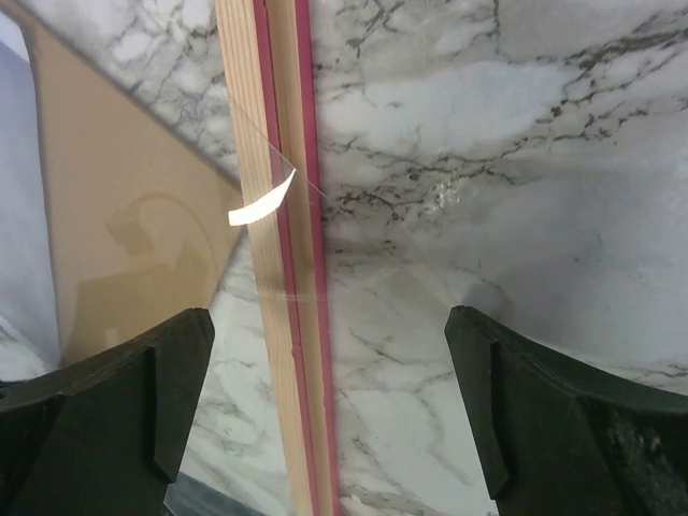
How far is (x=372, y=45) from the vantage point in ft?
0.412

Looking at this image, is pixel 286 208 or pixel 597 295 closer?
pixel 597 295

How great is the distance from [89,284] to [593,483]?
29.0 centimetres

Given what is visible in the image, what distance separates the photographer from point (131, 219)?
0.216 meters

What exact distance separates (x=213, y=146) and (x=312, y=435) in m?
0.146

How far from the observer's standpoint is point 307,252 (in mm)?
164

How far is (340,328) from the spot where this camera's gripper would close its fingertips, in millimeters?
39

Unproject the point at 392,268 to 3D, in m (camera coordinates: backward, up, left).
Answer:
(-0.159, -0.003, -0.017)

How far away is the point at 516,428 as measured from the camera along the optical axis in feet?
0.304

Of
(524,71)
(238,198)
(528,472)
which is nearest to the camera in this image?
(528,472)

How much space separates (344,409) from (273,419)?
5.8 centimetres

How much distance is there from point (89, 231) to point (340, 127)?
0.177 metres

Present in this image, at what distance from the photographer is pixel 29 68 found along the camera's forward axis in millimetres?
197

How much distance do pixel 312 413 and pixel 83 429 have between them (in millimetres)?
141

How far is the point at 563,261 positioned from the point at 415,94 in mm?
68

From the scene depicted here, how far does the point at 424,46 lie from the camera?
119 millimetres

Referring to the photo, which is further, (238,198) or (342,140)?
(238,198)

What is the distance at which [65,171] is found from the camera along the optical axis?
8.81 inches

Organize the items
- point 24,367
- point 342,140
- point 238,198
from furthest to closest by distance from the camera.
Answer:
point 24,367
point 238,198
point 342,140

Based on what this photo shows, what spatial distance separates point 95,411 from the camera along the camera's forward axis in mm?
79

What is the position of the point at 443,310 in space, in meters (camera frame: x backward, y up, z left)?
(-0.157, -0.019, -0.036)

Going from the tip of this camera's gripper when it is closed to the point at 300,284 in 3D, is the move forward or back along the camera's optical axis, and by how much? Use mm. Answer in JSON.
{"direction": "forward", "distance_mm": 20}

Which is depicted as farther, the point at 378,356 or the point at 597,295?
the point at 378,356

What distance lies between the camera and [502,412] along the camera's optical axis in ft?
0.332

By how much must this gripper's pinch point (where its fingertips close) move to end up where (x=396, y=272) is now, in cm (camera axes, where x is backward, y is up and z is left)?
(-1.0, 1.5, -2.5)

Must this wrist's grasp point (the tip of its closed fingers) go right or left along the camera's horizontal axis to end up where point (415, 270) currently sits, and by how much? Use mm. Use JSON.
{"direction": "right", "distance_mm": 31}

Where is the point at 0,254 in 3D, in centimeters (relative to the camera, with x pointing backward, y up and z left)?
(-31.5, 0.5, 26.2)
